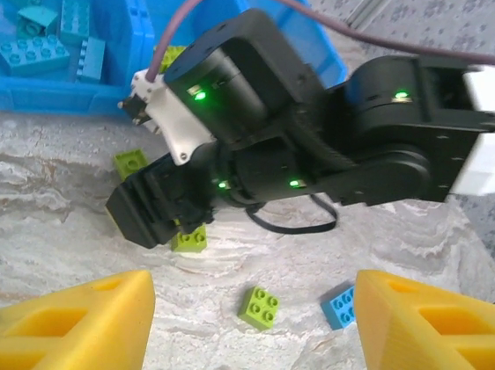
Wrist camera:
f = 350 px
Query: How wide is the blue brick at <25, 57> where the fingers would close on it (centimeters)? Digits only.
Result: 4
Query: Would you mind estimating how wide the small green lego at <259, 308> is (centimeters)? Digits only.
Result: 4
